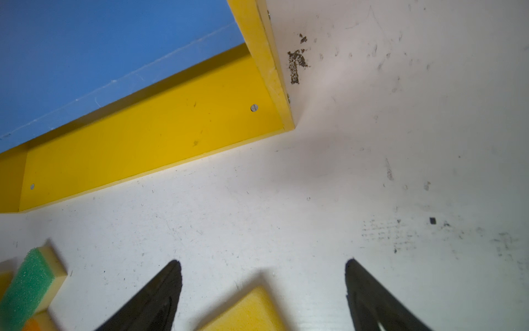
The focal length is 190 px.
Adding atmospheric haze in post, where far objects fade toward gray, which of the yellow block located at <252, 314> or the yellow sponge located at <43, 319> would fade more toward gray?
The yellow sponge

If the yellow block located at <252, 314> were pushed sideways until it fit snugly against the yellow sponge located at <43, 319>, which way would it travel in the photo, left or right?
Left

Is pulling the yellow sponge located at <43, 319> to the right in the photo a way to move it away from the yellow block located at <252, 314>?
No

